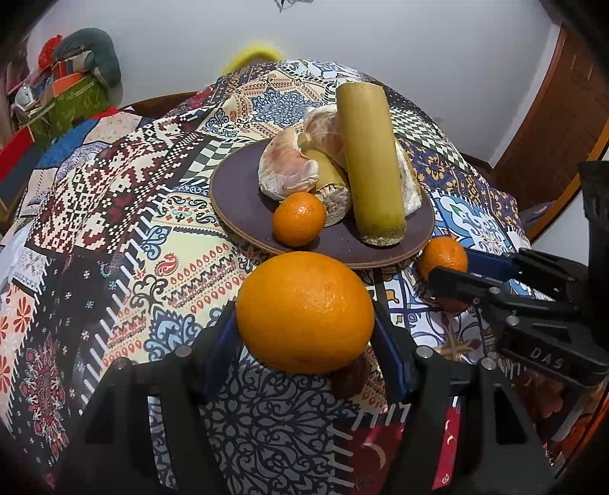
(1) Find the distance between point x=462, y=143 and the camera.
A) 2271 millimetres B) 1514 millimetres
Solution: B
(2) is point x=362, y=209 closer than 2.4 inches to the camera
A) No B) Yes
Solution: A
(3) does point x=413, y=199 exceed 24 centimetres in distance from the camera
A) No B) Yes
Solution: A
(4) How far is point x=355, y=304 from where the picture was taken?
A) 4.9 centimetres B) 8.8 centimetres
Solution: B
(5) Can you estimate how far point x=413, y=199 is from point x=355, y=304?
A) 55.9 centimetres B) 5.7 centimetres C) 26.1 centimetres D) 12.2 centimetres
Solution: D
